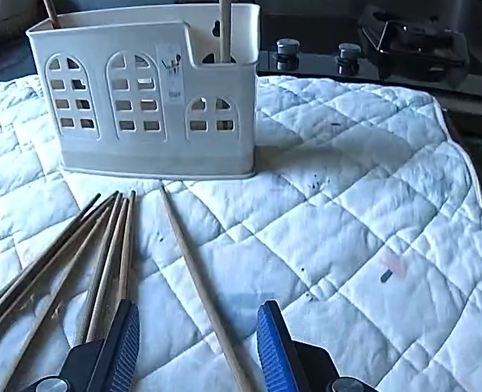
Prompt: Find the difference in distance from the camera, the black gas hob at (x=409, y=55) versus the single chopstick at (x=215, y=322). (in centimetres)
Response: 47.8 cm

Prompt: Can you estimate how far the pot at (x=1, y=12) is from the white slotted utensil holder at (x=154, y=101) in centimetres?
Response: 83.1 cm

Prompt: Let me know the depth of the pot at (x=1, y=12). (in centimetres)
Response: 83.7 cm

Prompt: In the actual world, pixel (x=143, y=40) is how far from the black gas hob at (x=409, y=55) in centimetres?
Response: 60.7 cm

